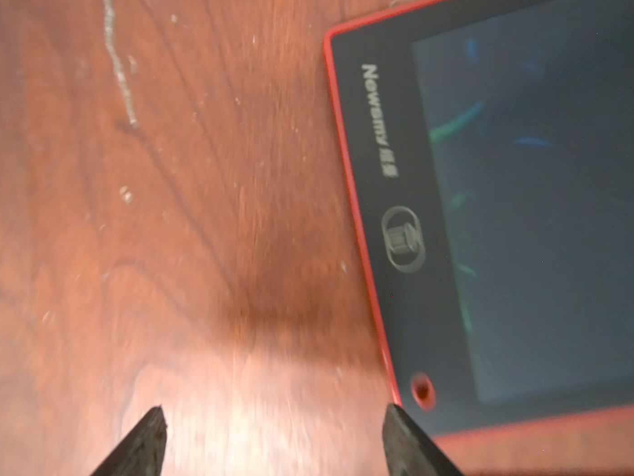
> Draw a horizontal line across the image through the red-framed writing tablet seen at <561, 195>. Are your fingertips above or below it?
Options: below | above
below
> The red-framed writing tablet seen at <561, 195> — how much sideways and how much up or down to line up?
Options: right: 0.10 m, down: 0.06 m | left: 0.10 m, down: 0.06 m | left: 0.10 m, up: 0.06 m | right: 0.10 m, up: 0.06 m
right: 0.10 m, up: 0.06 m
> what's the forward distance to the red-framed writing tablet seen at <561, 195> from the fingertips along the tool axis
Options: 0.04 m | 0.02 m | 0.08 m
0.04 m
